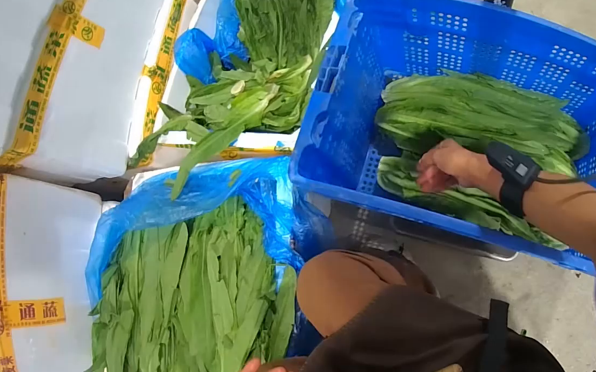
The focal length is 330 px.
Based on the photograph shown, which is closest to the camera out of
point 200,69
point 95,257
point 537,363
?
point 537,363

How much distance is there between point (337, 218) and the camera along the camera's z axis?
0.883 metres

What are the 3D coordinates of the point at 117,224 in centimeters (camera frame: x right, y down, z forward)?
(-37.5, 6.9, 61.2)

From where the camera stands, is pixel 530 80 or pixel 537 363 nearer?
pixel 537 363

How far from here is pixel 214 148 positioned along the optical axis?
680 millimetres

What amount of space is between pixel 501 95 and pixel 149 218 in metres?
0.767

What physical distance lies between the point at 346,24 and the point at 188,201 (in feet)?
1.484

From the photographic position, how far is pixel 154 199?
64.3 cm

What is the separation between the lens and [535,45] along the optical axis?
0.461 meters

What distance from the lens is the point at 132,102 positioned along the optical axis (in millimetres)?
771

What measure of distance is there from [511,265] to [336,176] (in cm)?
52.2

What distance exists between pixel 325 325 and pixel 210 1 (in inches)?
36.01

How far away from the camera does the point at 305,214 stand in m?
0.606

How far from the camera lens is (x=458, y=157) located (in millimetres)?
430

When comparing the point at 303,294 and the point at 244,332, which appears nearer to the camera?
the point at 303,294

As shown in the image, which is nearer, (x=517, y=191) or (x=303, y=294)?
(x=517, y=191)

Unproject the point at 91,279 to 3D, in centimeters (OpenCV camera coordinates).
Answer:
(-48.8, 19.9, 64.4)

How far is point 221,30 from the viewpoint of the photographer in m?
0.877

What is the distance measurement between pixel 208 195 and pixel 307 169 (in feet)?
0.804

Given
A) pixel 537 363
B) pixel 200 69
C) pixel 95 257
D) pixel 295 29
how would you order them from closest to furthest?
1. pixel 537 363
2. pixel 95 257
3. pixel 295 29
4. pixel 200 69

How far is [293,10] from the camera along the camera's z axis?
0.734 m

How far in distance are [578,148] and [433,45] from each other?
1.306 feet

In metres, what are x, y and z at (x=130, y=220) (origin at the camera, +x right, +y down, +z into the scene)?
(-0.342, 0.061, 0.612)
